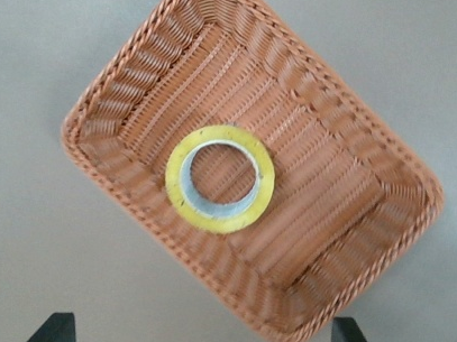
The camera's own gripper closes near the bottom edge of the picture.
Determine the left-right offset of the basket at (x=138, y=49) from the fingertips. Roughly is fine. Tell me briefly.
82 millimeters left.
Before grasping, in my camera's picture, do I need to go up or down to point straight at the basket? Answer in a sentence.
It has to go up to point at the basket.
Is the basket still farther away than 200 millimeters along the line the tool tip is pointing?
Yes.
